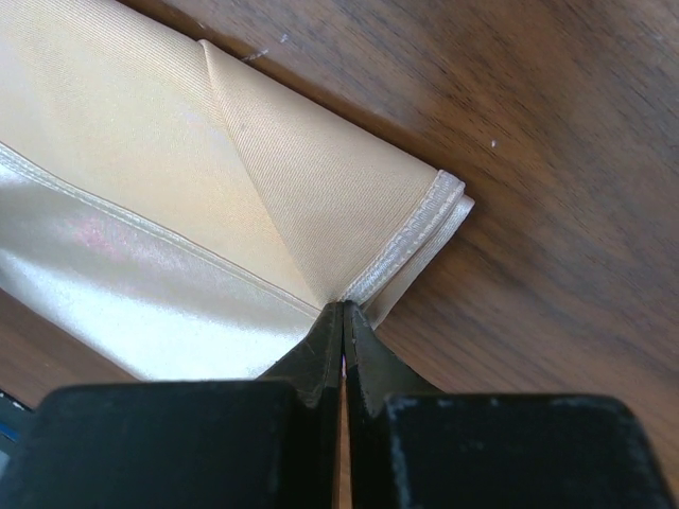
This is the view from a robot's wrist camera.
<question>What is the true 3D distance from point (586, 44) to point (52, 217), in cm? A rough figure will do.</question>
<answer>20 cm</answer>
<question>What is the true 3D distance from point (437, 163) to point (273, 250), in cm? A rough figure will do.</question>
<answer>7 cm</answer>
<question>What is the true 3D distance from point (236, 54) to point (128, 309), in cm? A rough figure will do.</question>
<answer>14 cm</answer>
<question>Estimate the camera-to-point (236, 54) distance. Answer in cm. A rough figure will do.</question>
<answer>12 cm</answer>
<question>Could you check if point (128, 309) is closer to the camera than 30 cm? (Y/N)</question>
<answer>Y</answer>
